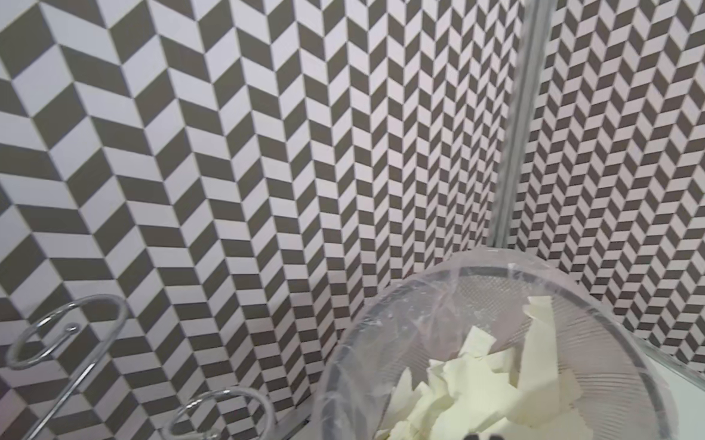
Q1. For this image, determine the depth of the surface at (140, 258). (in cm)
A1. Roughly 36.4 cm from the viewpoint.

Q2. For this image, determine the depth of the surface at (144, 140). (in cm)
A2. Roughly 32.8 cm from the viewpoint.

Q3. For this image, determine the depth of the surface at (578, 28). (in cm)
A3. Roughly 50.3 cm from the viewpoint.

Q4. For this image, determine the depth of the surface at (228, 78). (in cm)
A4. Roughly 34.0 cm from the viewpoint.

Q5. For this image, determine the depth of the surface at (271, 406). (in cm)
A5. Roughly 53.4 cm from the viewpoint.

